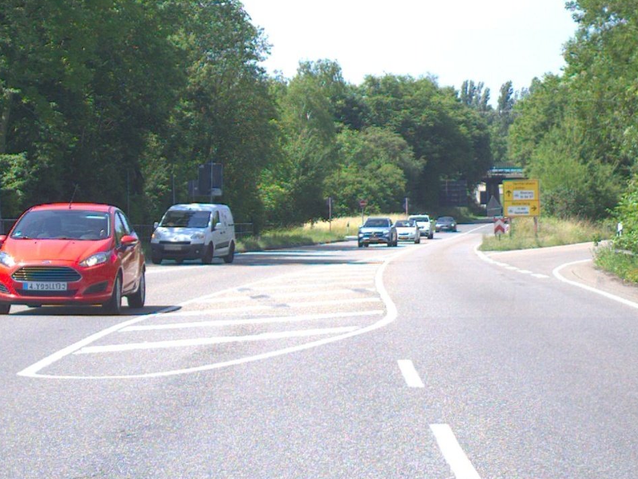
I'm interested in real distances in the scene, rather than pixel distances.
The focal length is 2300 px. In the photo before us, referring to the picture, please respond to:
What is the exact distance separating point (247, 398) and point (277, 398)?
22cm

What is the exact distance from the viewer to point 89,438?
14064 millimetres

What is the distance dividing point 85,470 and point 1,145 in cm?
5892

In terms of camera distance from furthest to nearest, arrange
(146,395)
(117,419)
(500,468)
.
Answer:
(146,395) → (117,419) → (500,468)

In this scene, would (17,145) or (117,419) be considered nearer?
(117,419)

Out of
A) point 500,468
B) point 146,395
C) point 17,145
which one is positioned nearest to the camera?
point 500,468

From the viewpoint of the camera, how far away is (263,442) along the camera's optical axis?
14008 millimetres

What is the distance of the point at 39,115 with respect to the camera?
7612 centimetres

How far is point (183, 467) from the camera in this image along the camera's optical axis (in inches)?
498

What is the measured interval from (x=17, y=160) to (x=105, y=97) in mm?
7321

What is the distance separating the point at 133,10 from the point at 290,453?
5964 centimetres

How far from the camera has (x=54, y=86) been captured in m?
72.1

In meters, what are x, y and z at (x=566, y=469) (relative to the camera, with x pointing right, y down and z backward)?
(1.36, 1.26, -12.74)

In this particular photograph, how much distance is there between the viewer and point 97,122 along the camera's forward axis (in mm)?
77239

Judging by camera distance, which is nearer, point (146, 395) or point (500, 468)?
point (500, 468)

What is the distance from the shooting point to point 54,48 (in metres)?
66.2

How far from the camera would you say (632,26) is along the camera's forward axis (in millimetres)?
65018

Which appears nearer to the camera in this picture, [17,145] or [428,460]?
[428,460]

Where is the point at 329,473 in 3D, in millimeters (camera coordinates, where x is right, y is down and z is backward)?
(59, 1248, -12411)

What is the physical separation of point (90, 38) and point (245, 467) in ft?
202

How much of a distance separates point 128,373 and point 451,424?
4.69 meters

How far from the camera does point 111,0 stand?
71.6 meters

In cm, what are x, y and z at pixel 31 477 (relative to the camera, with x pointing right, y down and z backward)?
(-152, 124, -1212)
